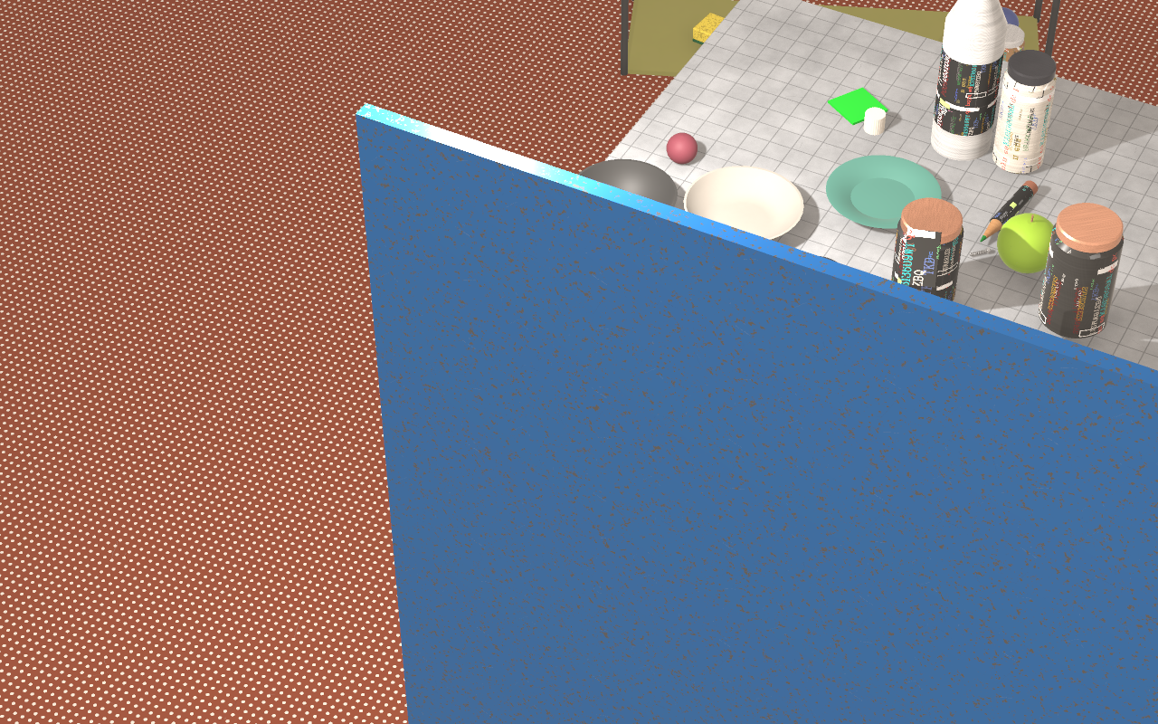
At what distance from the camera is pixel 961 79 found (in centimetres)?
295.3

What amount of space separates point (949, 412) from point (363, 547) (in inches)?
65.67

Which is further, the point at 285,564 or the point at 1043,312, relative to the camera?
the point at 285,564

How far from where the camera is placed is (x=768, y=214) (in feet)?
9.700

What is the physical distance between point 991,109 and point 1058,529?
2.778 ft

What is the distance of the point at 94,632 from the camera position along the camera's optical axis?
3.647m

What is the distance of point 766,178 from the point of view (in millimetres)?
2978

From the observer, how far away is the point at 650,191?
2.971 meters

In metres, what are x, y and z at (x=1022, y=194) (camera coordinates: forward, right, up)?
(2.959, 0.549, 0.208)

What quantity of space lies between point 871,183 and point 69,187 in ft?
6.346

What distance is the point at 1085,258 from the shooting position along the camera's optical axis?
270.5cm

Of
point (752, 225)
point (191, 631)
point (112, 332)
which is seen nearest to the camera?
point (752, 225)

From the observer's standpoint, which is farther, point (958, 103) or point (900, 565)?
point (958, 103)

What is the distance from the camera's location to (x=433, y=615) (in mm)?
2919

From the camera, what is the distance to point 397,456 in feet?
9.023

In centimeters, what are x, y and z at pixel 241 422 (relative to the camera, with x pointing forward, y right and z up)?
(397.4, -56.2, -10.0)

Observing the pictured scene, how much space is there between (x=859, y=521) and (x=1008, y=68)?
0.762m
